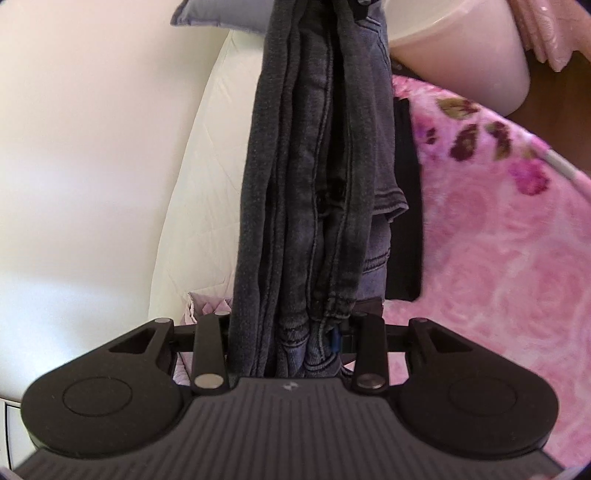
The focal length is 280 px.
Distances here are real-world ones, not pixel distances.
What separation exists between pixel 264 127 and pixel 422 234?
13.64 inches

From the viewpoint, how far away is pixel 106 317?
0.824 meters

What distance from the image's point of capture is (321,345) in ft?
0.352

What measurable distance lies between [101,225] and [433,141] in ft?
2.723

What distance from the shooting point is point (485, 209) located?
29.0cm

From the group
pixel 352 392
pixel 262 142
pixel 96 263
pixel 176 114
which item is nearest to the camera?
pixel 352 392

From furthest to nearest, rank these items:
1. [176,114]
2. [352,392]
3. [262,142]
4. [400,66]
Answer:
[176,114] > [400,66] > [262,142] > [352,392]

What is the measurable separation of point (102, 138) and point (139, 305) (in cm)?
58.6

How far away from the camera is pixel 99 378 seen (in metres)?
0.052

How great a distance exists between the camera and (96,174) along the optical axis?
57.8 cm

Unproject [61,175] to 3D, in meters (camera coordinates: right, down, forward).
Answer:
(-0.625, -0.177, 0.527)

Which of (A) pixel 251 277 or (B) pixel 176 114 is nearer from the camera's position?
(A) pixel 251 277

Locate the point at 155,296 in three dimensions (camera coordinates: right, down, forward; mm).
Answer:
(-412, 163, 740)

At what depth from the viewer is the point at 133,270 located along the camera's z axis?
77.3 centimetres

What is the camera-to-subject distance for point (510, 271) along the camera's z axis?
256 millimetres

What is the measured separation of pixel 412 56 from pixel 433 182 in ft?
0.952

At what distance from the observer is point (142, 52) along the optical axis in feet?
1.524

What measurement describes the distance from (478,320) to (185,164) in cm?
61.8

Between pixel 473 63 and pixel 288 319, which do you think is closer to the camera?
pixel 288 319

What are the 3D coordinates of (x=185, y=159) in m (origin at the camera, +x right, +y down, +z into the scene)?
(-0.242, -0.183, 0.564)

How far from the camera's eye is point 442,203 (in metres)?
0.342

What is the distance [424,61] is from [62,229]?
3.368ft
